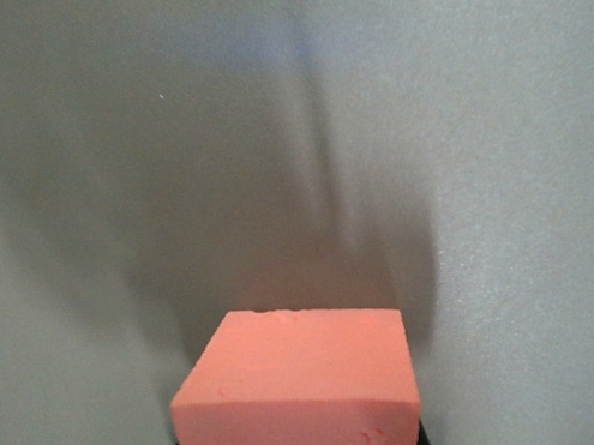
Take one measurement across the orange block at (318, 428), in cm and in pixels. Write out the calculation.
True size ≈ 5.8 cm
Edge pixels: (175, 428), (417, 428)
Apparent size = 417 - 175 = 242 px
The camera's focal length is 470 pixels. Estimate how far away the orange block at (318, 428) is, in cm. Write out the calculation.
Depth = focal length * true size / apparent size = 470 * 5.8 / 242 = 11.3 cm
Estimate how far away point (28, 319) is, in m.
0.172
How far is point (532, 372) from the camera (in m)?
0.171
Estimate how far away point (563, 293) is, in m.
0.161
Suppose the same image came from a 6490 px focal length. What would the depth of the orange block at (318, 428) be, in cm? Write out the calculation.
Depth = focal length * true size / apparent size = 6490 * 5.8 / 242 = 155.5 cm
